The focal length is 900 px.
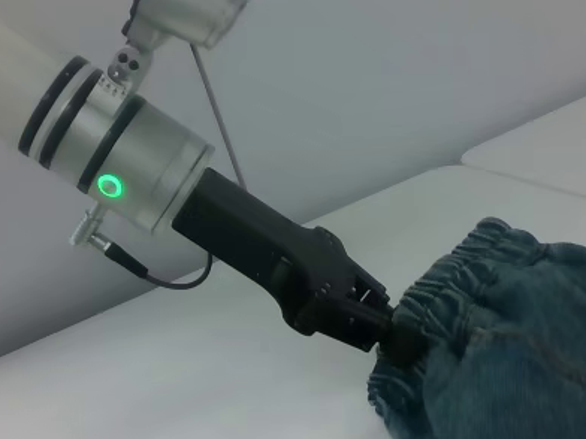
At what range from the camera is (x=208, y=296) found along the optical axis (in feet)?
2.503

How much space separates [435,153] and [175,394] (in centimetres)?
40.6

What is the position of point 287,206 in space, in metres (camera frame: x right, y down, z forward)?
(-0.005, -0.012, 0.854)

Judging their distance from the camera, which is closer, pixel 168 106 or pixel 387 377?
pixel 387 377

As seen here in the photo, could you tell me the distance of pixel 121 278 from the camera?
822 mm

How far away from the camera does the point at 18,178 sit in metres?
0.761

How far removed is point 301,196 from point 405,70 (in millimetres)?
152

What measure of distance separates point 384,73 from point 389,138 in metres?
0.062

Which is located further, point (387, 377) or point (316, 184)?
point (316, 184)

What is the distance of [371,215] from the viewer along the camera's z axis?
819 mm

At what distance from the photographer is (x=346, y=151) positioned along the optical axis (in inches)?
33.78

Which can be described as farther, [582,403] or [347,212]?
[347,212]

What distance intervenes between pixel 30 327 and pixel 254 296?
0.223 meters

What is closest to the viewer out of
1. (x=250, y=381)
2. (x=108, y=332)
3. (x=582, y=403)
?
(x=582, y=403)

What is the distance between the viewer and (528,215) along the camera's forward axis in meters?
0.705

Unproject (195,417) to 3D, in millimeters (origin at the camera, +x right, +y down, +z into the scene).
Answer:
(-62, 126, 570)

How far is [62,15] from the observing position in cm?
73.7

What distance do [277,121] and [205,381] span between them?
0.958ft

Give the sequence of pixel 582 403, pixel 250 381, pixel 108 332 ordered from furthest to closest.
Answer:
pixel 108 332, pixel 250 381, pixel 582 403

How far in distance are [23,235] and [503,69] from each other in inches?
18.89

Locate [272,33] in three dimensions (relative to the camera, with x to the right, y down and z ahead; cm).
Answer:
(-1.8, -16.3, 79.7)

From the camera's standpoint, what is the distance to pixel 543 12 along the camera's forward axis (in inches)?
35.12

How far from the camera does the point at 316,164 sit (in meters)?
0.851
